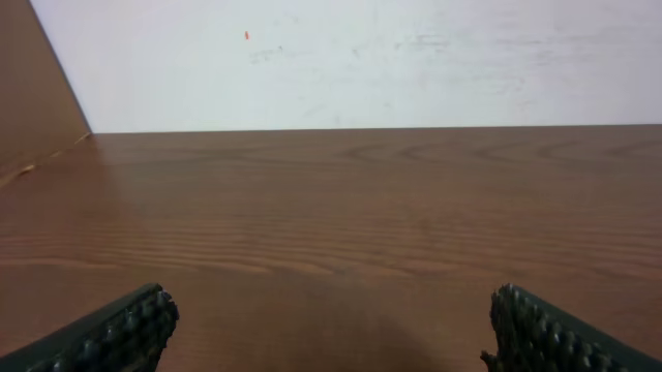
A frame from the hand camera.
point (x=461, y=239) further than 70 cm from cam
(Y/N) N
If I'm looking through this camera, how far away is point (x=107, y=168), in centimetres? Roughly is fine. 53 cm
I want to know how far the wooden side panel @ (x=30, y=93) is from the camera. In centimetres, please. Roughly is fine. 55 cm
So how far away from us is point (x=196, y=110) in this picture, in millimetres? 618 mm
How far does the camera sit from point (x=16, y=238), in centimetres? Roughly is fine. 39 cm
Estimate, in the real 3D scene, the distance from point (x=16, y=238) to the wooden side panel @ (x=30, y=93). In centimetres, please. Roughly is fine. 30 cm
